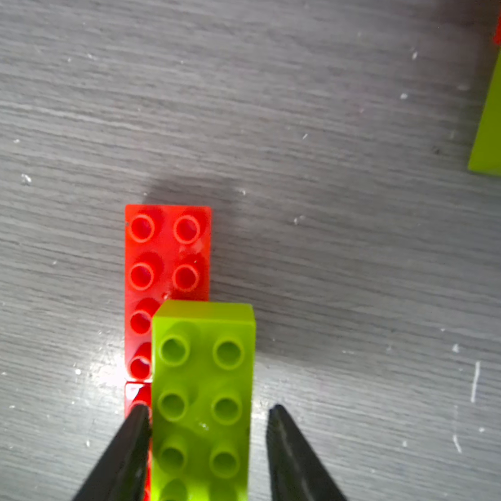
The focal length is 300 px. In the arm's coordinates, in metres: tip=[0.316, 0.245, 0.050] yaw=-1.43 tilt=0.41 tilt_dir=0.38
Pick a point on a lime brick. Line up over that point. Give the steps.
Lime brick: at (201, 395)
Going straight down, the gripper lands at: (215, 418)
Gap right in the image ≈ -0.002 m
Gap up in the image ≈ 0.014 m
Image right, in the arm's axes = (cos(yaw), sin(yaw)) = (cos(-1.43), sin(-1.43)) = (0.140, -0.990)
Image up, in the arm's axes = (-sin(yaw), cos(yaw)) = (0.990, 0.140)
Move = gap right × image right + gap up × image up = -0.002 × (0.140, -0.990) + 0.014 × (0.990, 0.140) = (0.014, 0.004) m
Goal = tip + move = (0.316, 0.245) + (0.014, 0.004) = (0.330, 0.249) m
Length of the move = √(0.014² + 0.004²) = 0.015 m
Lined up before the move (within 0.02 m)? 0.015 < 0.02, so yes
